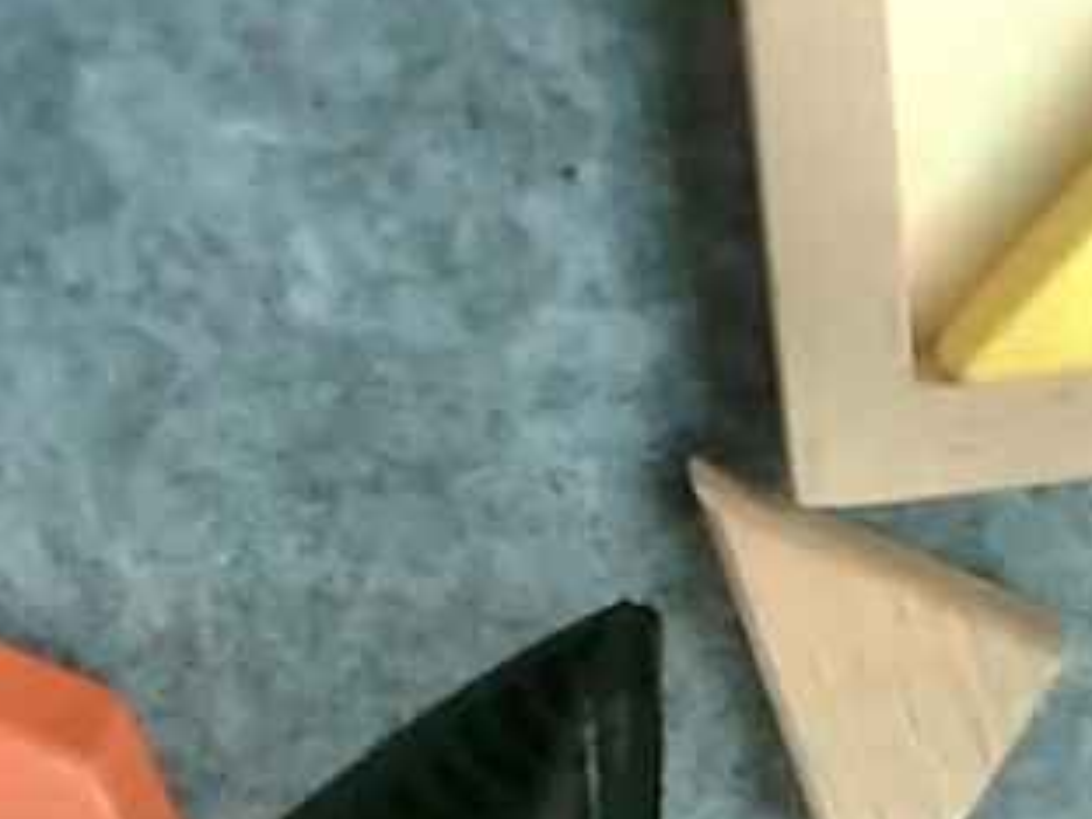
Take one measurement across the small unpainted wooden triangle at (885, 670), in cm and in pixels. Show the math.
Physical size ≈ 2.4 cm
Edge pixels: (775, 711), (1048, 612)
Size in the image = √((1048 - 775)² + (711 - 612)²) = 290 px
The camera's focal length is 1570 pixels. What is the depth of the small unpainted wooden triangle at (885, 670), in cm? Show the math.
Depth = focal length × physical size / size in the image = 1570 × 2.4 / 290 = 13.0 cm
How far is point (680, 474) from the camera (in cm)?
12.7
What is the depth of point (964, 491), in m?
0.13
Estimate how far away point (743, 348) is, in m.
0.12
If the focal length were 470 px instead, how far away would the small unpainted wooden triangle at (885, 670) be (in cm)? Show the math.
Depth = focal length × physical size / size in the image = 470 × 2.4 / 290 = 3.9 cm
